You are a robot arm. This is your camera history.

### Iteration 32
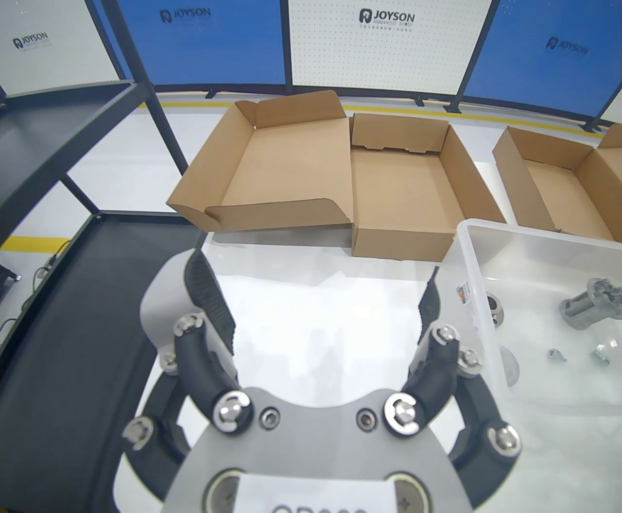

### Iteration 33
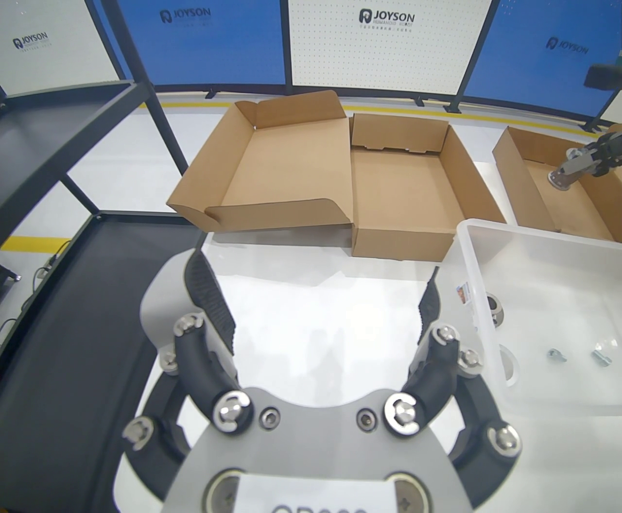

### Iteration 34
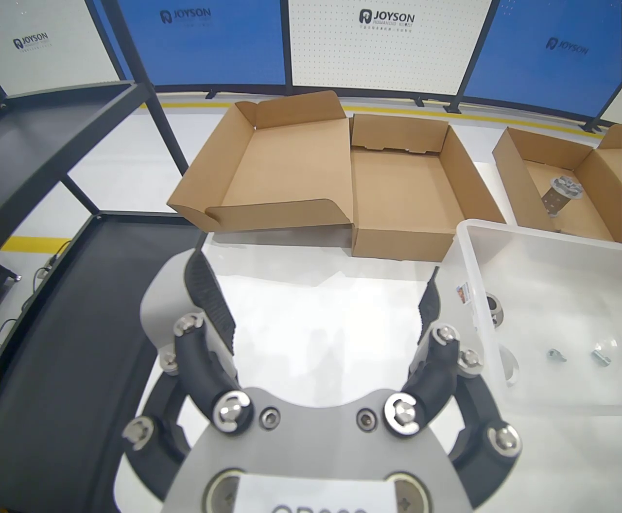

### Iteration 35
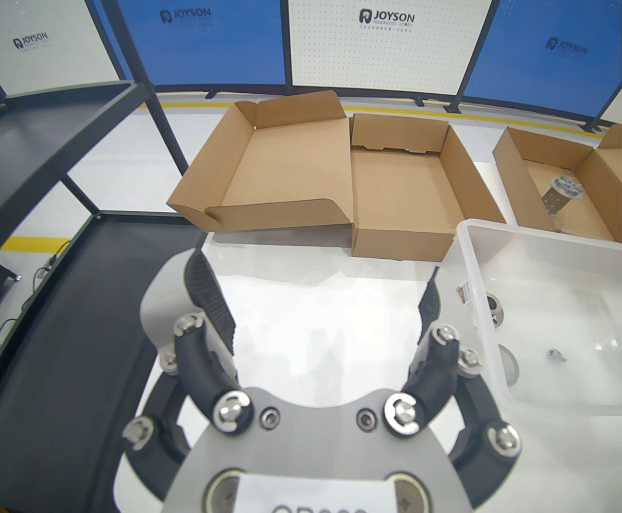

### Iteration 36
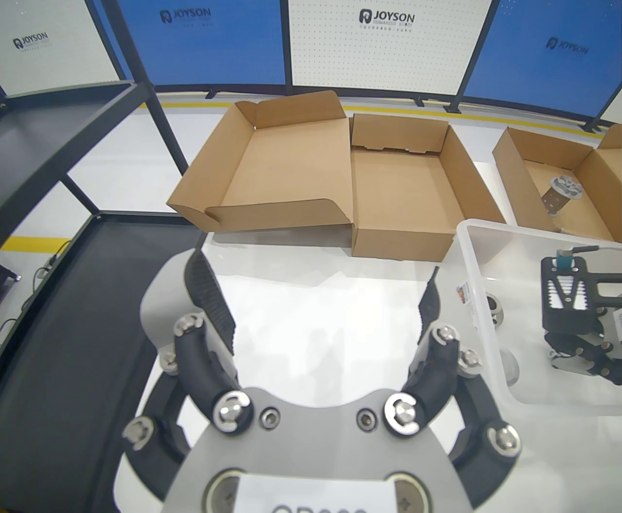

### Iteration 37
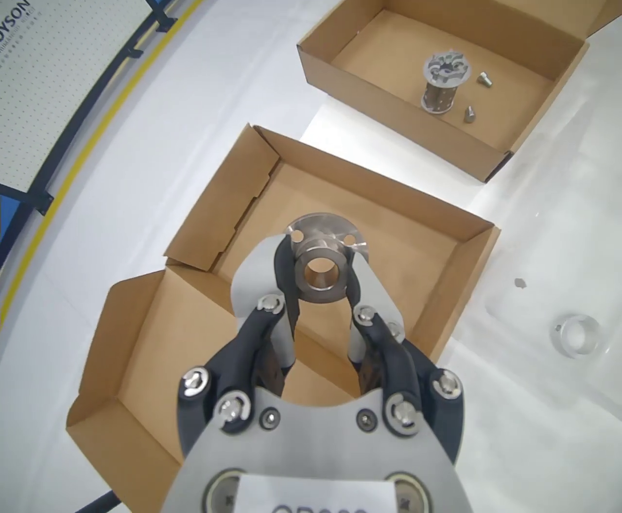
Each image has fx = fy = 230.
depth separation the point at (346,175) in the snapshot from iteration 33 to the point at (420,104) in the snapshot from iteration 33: 1.54 m.
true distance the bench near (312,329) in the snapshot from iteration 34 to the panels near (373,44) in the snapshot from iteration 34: 2.10 m.
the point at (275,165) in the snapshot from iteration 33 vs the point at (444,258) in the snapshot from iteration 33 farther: The point at (275,165) in the snapshot from iteration 33.
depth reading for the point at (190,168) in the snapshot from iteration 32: 0.33 m.
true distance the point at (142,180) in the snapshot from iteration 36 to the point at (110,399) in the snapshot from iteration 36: 1.23 m.
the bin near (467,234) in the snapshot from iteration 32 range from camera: 0.27 m.
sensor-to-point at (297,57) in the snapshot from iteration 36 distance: 1.68 m.
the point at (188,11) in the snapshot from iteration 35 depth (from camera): 1.41 m.
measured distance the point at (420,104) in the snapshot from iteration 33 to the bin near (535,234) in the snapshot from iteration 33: 2.18 m.
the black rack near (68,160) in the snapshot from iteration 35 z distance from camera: 0.26 m.
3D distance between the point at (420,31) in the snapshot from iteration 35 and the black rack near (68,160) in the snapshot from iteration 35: 2.12 m.
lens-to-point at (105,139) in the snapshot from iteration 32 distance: 1.50 m.
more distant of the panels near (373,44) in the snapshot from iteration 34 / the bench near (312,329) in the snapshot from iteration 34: The panels.
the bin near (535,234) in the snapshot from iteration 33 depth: 0.27 m.
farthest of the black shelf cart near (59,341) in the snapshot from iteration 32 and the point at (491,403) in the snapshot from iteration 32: The black shelf cart near (59,341) in the snapshot from iteration 32.
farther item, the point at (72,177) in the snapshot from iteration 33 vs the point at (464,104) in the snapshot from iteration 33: The point at (464,104) in the snapshot from iteration 33.
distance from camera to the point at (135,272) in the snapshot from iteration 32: 0.55 m.
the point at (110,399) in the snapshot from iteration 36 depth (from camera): 0.39 m.
